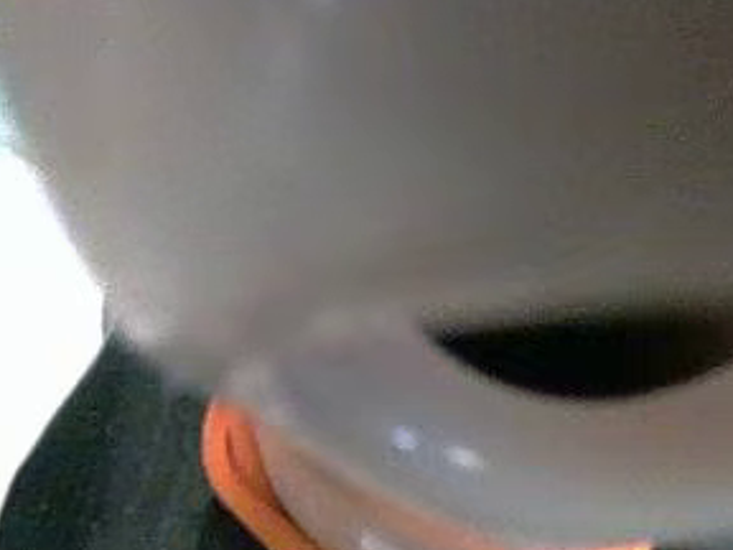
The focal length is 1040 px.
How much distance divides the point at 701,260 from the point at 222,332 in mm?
24

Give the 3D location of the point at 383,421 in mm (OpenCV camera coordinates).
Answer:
(1, 7, 53)

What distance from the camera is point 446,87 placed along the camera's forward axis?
4.8 centimetres

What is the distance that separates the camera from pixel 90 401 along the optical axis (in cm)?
7.0

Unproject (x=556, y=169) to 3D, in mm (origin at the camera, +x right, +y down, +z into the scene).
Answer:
(9, -5, 49)

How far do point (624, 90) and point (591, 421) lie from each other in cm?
1.6

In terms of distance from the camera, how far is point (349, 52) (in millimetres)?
48

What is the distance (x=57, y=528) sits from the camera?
0.063 m

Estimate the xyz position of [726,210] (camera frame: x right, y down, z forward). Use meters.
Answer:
(0.016, -0.003, 0.049)

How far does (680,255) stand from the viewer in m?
0.050

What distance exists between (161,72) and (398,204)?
0.045 feet

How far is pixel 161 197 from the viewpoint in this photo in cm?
5.3

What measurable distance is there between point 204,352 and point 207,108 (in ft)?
0.044

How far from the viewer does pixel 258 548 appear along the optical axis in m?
0.066

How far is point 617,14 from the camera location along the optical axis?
0.045m

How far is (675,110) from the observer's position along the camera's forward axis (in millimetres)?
47
